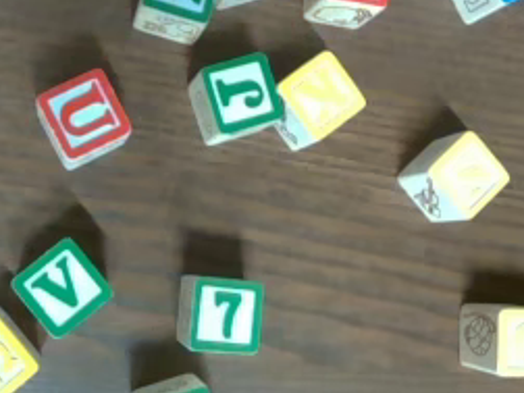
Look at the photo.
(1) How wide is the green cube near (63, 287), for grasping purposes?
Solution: roughly 30 millimeters
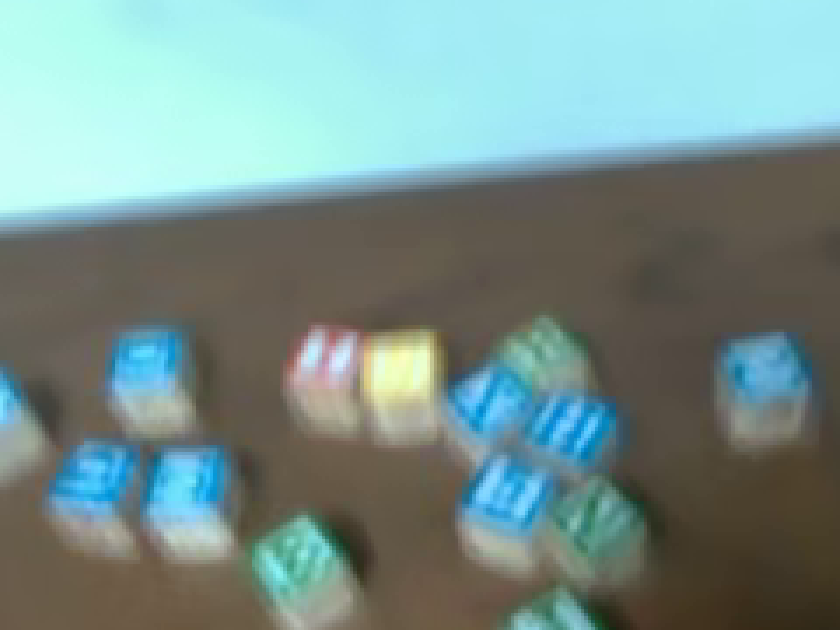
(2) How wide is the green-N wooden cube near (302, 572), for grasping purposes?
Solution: roughly 32 millimeters
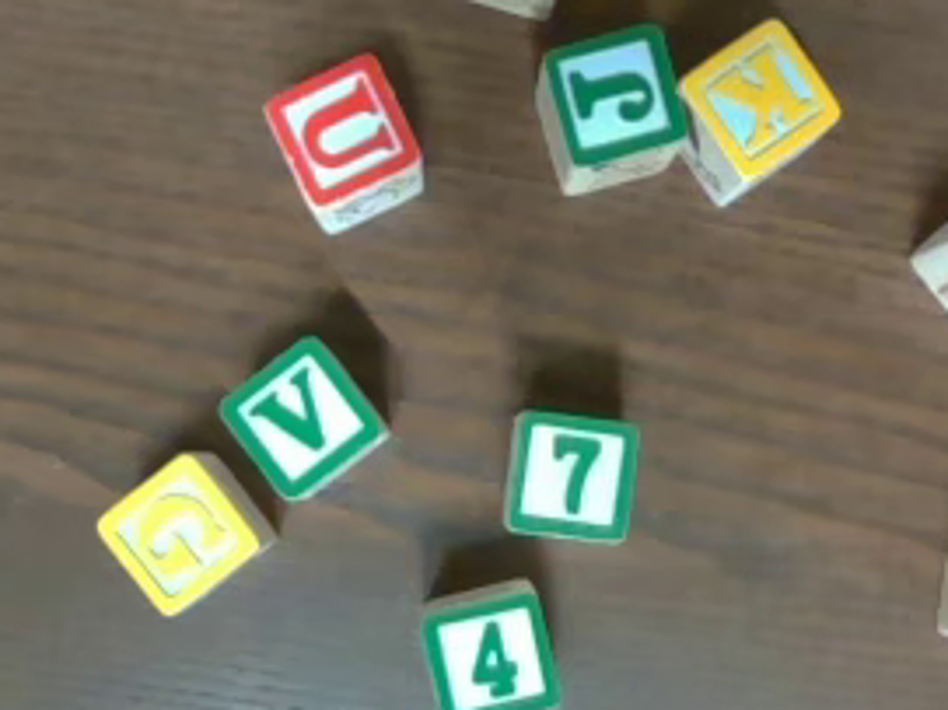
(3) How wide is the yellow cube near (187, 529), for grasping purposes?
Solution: roughly 35 millimeters
